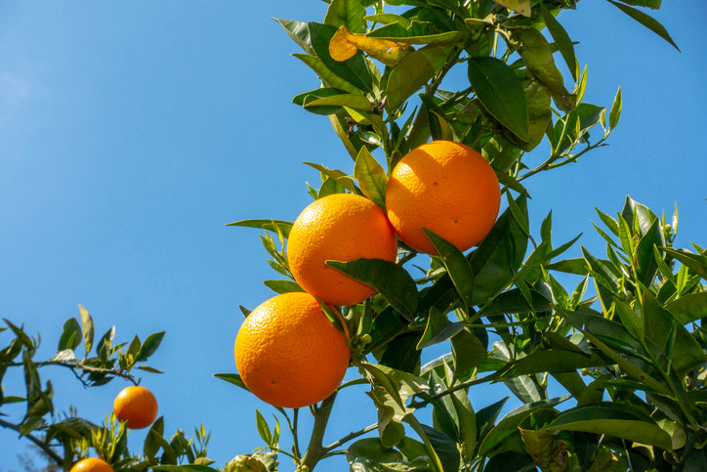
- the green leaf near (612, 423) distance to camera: 0.475 m
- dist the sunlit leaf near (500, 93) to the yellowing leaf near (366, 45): 0.095 m
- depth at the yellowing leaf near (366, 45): 0.504 m
